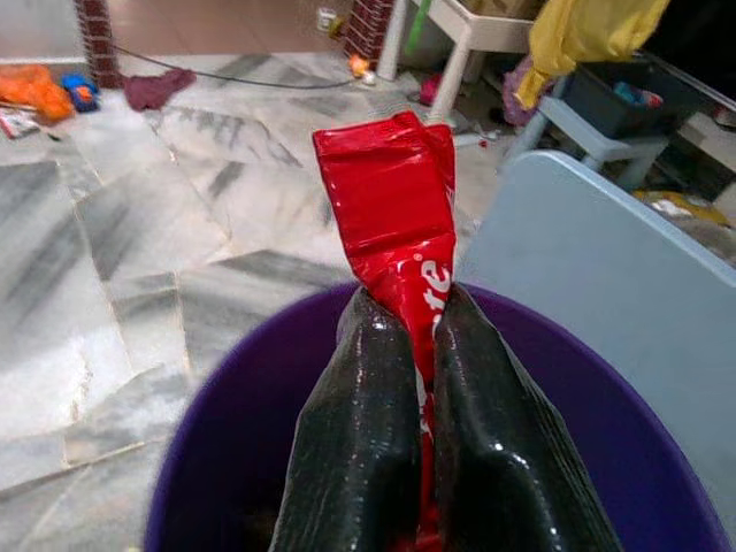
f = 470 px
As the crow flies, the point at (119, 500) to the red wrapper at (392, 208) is 82.6 centimetres.
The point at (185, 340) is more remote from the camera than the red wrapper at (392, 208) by 81.7 centimetres.
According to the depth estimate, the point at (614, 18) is 125.4 centimetres from the camera.
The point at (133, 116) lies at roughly 131.4 centimetres from the camera.
